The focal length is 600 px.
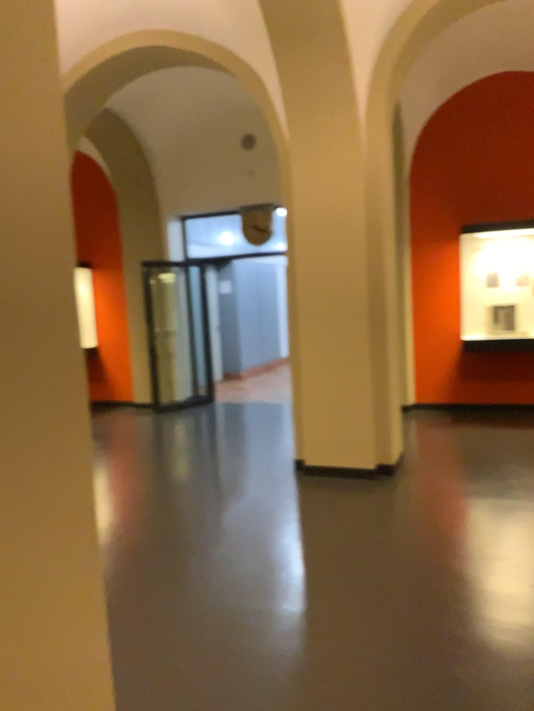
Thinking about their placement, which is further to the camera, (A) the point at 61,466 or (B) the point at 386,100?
(B) the point at 386,100

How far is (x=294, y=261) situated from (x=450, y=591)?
8.74ft

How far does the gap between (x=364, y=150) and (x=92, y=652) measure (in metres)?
4.13

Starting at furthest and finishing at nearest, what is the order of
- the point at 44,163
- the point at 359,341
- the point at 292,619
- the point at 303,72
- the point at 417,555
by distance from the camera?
the point at 359,341 → the point at 303,72 → the point at 417,555 → the point at 292,619 → the point at 44,163

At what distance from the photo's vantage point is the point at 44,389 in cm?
101

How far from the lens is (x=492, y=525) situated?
12.0 ft

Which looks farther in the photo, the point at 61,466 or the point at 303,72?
the point at 303,72

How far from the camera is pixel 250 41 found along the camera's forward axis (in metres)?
4.33

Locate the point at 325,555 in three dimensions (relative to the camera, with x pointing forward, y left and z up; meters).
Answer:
(3.37, -0.33, -1.16)

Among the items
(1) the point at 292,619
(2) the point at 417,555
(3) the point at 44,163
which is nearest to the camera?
(3) the point at 44,163

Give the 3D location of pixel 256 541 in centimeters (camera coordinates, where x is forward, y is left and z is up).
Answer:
(358, 6, -116)

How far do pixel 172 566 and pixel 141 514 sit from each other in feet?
3.17

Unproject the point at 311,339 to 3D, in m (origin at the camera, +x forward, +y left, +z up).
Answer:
(4.68, -0.36, 0.07)

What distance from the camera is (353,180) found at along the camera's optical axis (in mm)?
4508

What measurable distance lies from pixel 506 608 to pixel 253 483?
2.29m

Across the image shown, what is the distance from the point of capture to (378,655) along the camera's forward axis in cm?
243

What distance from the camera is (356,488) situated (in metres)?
4.45

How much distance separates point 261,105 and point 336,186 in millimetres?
830

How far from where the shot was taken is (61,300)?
1.03 meters

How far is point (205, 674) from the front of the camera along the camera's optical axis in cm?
235

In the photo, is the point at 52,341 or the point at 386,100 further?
the point at 386,100

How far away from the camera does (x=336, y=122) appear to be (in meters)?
4.37

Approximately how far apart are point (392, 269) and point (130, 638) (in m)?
3.08
